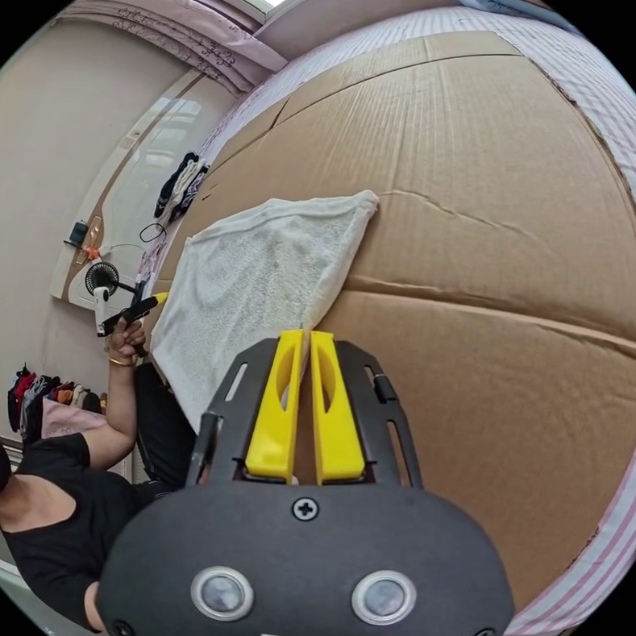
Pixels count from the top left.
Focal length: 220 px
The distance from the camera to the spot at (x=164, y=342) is 1201 millimetres.
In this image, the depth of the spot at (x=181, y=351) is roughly 977 millimetres.
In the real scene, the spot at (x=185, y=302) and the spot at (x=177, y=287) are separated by 243 millimetres, point to point.
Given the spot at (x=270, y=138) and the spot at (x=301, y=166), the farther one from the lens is the spot at (x=270, y=138).
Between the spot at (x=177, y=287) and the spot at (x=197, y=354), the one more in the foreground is the spot at (x=197, y=354).
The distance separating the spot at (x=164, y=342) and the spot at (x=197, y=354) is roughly 592 millimetres.
